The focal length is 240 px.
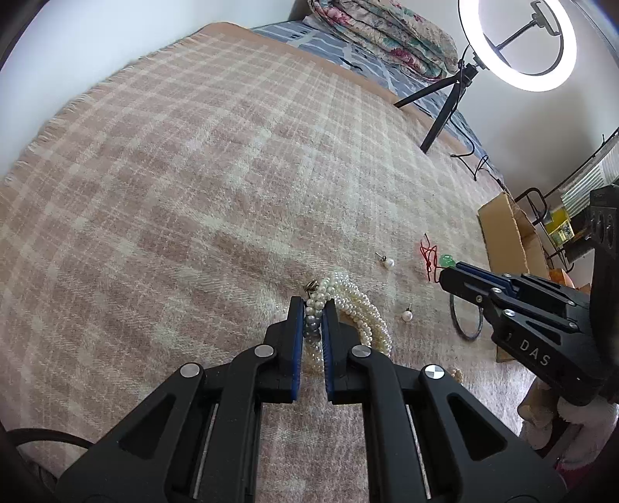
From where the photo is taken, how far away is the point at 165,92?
0.598 ft

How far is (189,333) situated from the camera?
0.11 meters

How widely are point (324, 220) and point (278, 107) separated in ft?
0.50

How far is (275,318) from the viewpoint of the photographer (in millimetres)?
137

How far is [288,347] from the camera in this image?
0.269 feet

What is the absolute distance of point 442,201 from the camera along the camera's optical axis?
0.947 ft

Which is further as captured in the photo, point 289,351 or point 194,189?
point 194,189

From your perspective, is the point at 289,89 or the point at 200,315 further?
the point at 289,89

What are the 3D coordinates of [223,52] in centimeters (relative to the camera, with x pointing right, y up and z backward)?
(-13.9, 30.6, -27.1)

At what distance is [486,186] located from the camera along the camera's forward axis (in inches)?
17.67

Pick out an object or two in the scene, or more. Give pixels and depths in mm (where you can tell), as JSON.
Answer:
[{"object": "dark ring", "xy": [465, 320]}, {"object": "pendant", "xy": [447, 261]}, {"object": "tripod", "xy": [447, 107], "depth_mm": 315}, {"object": "coiled white pearl necklace", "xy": [360, 310]}]

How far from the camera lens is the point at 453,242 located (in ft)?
0.84

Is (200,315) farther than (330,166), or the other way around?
(330,166)

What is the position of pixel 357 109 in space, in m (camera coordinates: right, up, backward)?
(0.072, 0.206, -0.320)

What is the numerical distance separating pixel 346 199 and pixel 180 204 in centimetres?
13.6

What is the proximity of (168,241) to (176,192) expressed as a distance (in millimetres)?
38

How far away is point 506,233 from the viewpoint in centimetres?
25.3

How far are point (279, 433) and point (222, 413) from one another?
0.09 meters
